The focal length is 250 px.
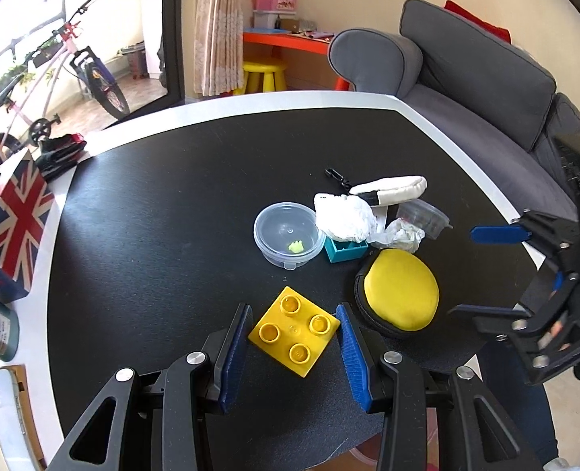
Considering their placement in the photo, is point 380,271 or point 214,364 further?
point 380,271

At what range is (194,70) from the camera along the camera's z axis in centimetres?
104.7

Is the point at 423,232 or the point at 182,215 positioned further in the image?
the point at 182,215

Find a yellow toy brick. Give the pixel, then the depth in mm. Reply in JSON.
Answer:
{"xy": [294, 336], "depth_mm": 101}

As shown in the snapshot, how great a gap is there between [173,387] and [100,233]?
0.234 m

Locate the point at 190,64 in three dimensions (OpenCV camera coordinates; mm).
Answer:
(-543, -946, 1036)

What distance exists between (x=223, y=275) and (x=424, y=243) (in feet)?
0.696

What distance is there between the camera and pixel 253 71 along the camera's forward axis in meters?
1.098

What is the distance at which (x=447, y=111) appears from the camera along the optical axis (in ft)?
2.076

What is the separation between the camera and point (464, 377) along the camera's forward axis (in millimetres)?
56

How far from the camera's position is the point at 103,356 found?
141mm

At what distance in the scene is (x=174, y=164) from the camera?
0.283 m

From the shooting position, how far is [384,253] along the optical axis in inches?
7.74

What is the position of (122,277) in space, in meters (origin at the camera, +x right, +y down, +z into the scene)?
(-0.153, 0.036, 0.187)

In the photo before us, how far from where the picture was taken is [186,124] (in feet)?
1.134

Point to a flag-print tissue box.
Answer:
[14, 227]

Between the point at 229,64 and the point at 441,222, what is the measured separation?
1291 millimetres

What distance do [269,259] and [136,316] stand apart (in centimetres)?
12.5

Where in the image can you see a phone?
[4, 404]

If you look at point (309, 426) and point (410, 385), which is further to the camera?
point (309, 426)
